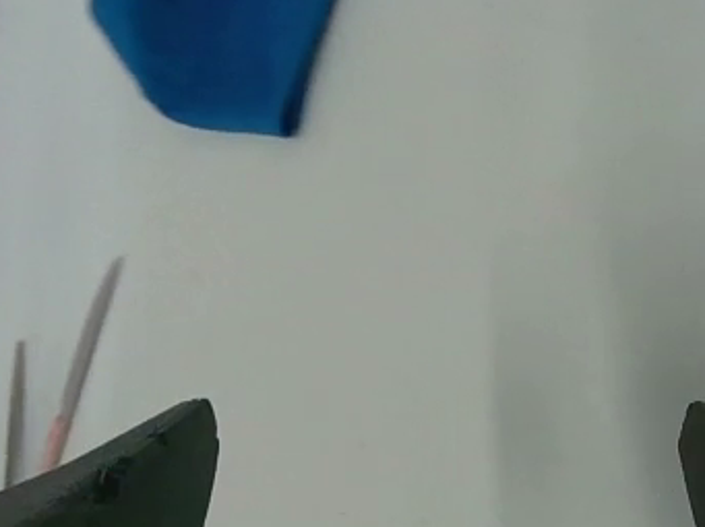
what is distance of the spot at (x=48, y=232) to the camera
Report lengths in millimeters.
668
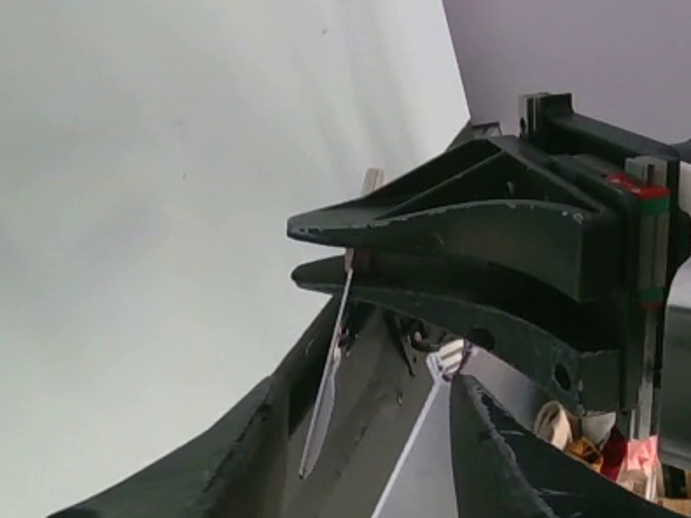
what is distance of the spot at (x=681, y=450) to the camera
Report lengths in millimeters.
130
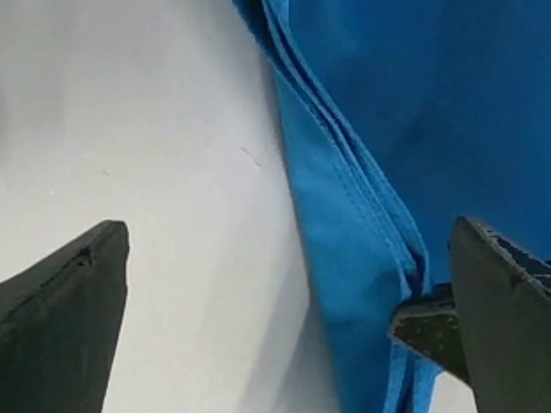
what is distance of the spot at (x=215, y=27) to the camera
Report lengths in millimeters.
186
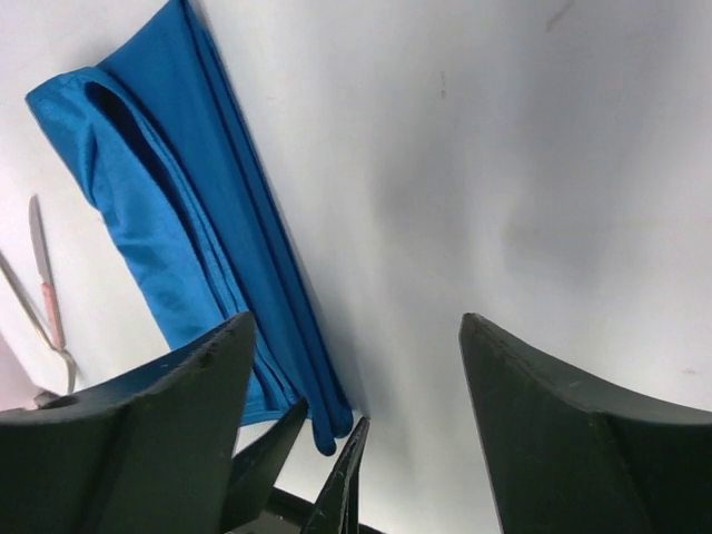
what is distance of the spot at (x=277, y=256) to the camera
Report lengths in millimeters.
242
